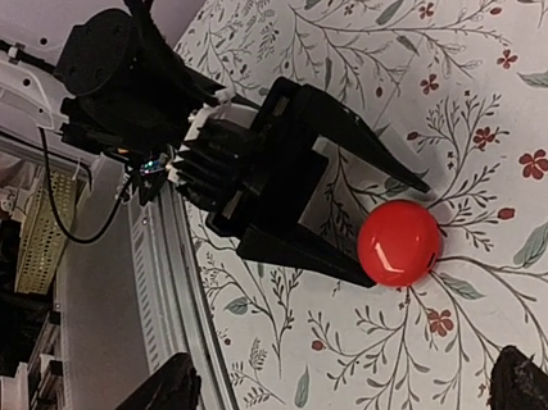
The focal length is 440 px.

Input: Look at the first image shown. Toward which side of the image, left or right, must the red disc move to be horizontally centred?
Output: left
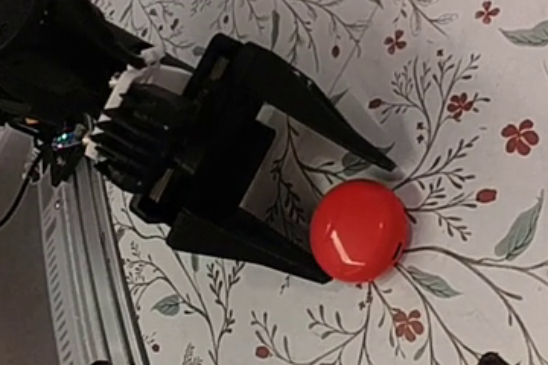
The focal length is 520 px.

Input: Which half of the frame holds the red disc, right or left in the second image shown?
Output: right
